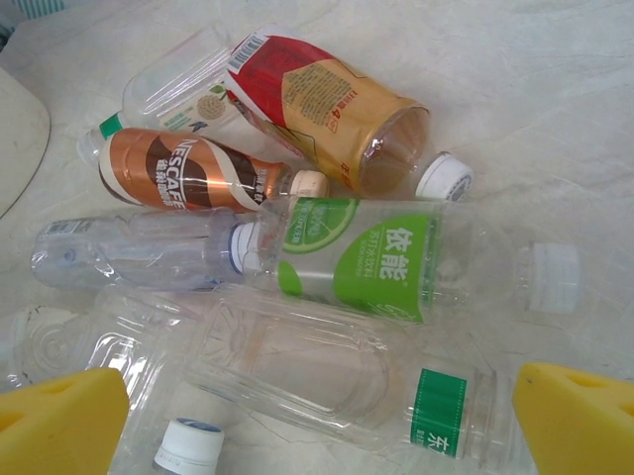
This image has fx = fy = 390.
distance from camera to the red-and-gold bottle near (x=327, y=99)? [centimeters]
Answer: 22.5 centimeters.
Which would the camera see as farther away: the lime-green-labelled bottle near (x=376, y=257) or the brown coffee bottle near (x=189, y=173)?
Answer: The brown coffee bottle.
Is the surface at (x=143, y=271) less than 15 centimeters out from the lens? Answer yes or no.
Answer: No.
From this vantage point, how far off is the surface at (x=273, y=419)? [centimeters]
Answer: 22.5 centimeters.
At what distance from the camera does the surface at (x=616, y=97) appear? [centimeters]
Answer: 23.7 centimeters.
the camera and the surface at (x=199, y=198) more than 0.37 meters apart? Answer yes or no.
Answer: No.
